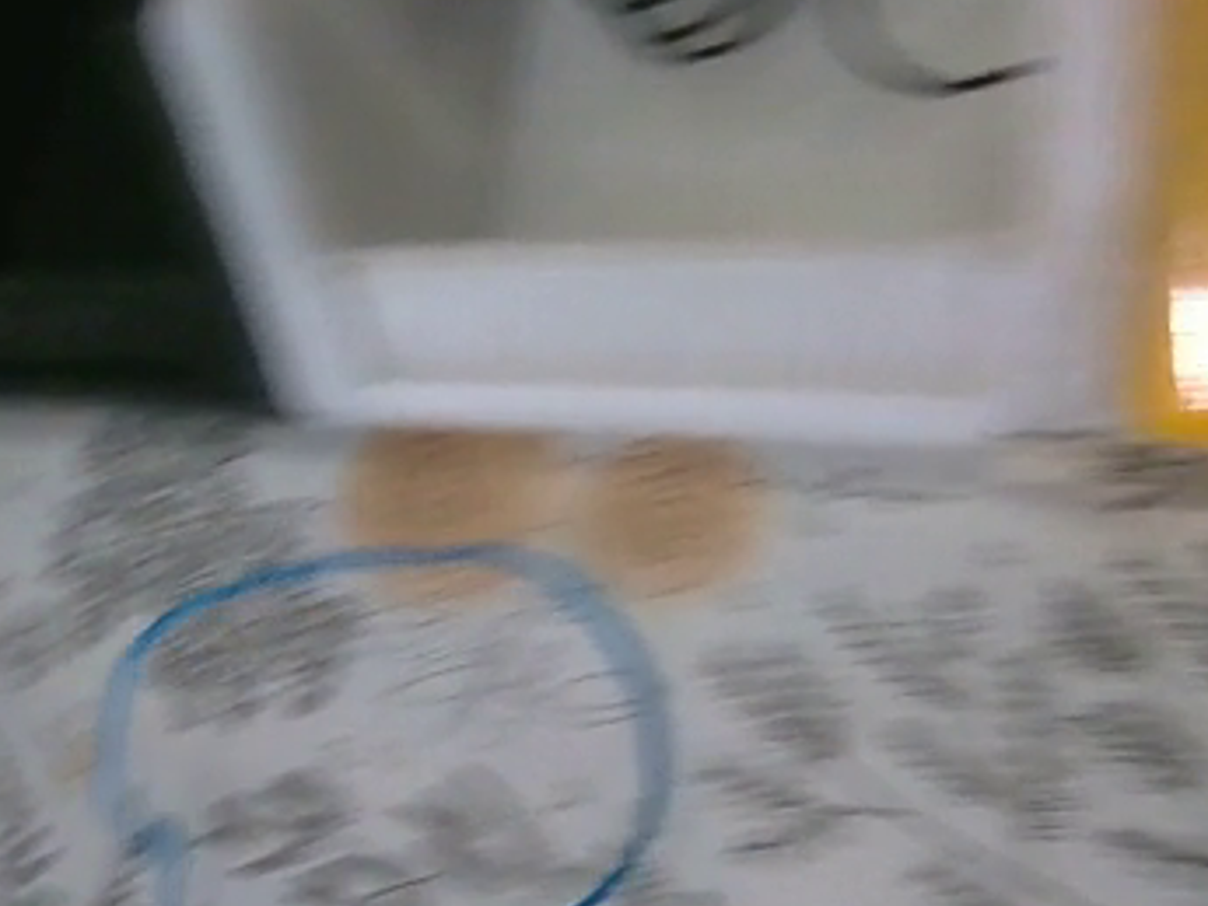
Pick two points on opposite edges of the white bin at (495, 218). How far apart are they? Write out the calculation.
Physical size ≈ 12.4 cm
Edge pixels: (169, 96), (1143, 96)
Size in pixels = 1143 − 169 = 974 px
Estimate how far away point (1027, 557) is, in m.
0.193
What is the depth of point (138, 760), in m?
0.264
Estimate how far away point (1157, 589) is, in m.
0.184
